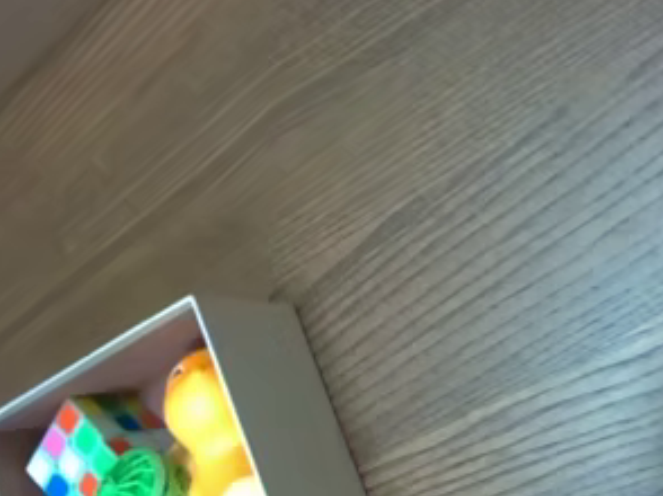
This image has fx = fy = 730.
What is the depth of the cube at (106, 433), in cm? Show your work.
Actual size ≈ 7.7 cm
Opposite edges: (45, 494), (140, 401)
Size in the image = sqrt((140 - 45)^2 + (494 - 401)^2) = 133 px
Distance from the camera = focal length * actual size / size in the image = 730 * 7.7 / 133 = 42.3 cm
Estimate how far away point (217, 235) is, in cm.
46.9
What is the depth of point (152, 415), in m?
0.467
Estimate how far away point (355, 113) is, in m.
0.430
